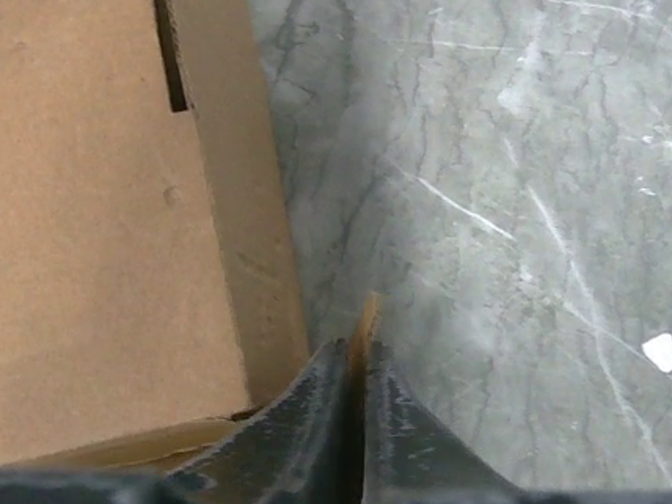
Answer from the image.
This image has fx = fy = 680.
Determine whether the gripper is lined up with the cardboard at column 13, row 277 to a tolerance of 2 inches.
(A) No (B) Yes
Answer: (A)
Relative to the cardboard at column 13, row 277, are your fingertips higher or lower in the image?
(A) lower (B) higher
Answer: (A)
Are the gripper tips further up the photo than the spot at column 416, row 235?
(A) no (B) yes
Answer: (A)
